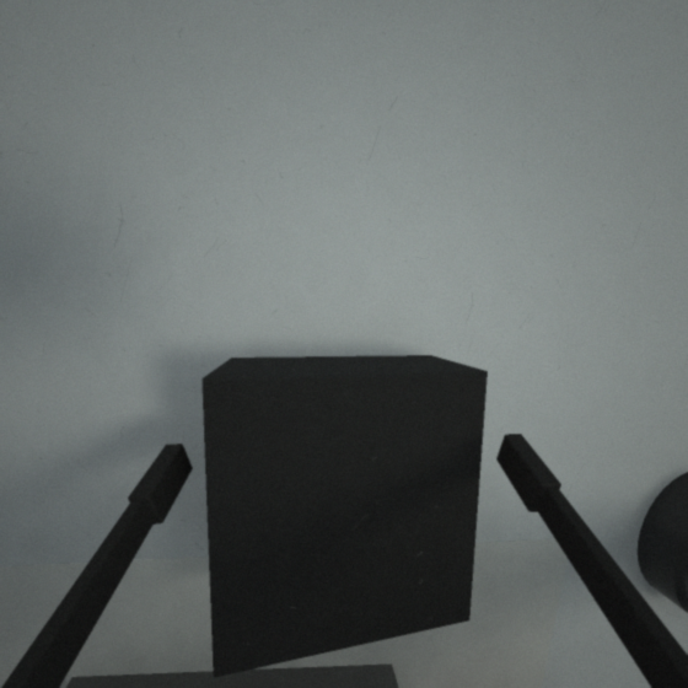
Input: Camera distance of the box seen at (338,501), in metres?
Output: Approx. 0.087m
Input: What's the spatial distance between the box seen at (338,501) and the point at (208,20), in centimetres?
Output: Approx. 17.9cm
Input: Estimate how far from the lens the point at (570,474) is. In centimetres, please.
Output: Approx. 15.7cm
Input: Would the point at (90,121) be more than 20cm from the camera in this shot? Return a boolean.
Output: False
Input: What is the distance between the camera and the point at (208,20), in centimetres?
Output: Approx. 10.1cm
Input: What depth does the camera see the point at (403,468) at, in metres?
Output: Approx. 0.090m
